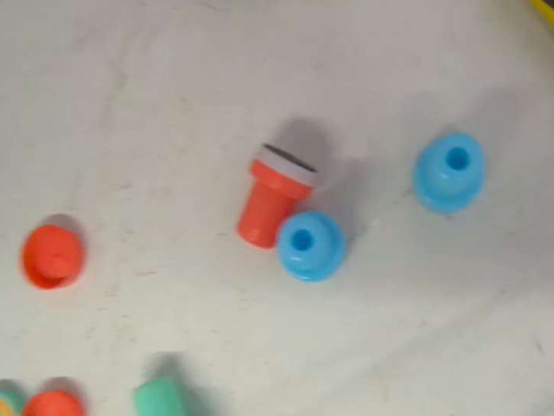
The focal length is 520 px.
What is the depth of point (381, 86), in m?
0.215
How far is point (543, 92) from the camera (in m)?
0.206
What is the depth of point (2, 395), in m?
0.226
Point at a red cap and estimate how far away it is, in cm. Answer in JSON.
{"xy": [53, 248], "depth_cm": 23.0}
